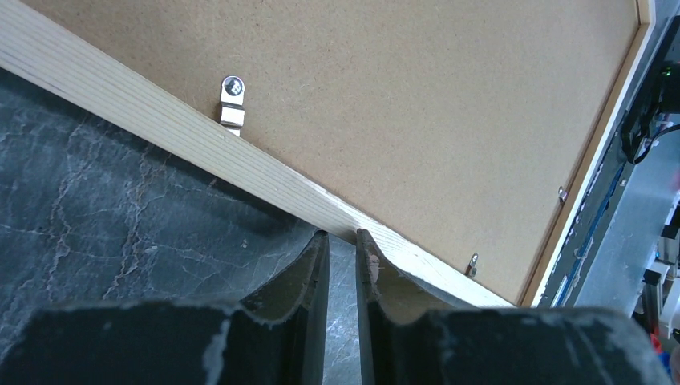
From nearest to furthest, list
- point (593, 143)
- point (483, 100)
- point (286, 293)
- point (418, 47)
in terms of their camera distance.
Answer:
point (286, 293) → point (418, 47) → point (483, 100) → point (593, 143)

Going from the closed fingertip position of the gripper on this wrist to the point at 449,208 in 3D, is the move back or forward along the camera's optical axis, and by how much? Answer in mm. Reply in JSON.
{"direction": "forward", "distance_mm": 58}

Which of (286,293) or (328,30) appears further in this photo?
(328,30)

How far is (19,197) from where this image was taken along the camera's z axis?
9.4 centimetres

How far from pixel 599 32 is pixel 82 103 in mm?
358

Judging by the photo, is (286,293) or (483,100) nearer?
(286,293)

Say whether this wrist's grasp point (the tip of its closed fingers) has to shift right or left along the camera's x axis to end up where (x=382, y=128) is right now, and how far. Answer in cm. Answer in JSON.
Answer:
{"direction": "right", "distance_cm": 1.9}

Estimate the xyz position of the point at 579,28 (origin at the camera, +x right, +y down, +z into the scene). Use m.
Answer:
(0.177, -0.125, 0.260)

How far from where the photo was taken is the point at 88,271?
4.24 inches

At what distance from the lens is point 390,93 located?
0.514 feet

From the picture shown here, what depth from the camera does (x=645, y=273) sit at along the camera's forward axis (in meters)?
0.73

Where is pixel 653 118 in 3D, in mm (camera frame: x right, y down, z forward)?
(393, -96, 438)

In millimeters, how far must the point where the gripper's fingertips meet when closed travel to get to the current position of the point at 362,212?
19

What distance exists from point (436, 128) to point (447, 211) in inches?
2.06

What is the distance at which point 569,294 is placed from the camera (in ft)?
1.41

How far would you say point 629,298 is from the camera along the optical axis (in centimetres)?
69.1

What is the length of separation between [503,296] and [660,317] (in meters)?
0.87

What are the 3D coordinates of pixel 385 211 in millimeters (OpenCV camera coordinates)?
(20, 9, 173)

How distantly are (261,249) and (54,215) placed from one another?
6.9 centimetres

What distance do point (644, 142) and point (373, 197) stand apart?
0.48m

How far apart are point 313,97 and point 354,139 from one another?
1.07 inches

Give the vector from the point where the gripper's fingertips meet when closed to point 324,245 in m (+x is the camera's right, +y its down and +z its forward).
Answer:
(-0.005, 0.000, -0.028)

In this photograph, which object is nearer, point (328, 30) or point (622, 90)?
point (328, 30)

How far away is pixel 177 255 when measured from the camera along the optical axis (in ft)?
0.41

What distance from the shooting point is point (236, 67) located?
0.367 ft

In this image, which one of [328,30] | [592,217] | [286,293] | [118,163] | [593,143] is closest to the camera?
[286,293]

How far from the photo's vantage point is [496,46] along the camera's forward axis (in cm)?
19.9
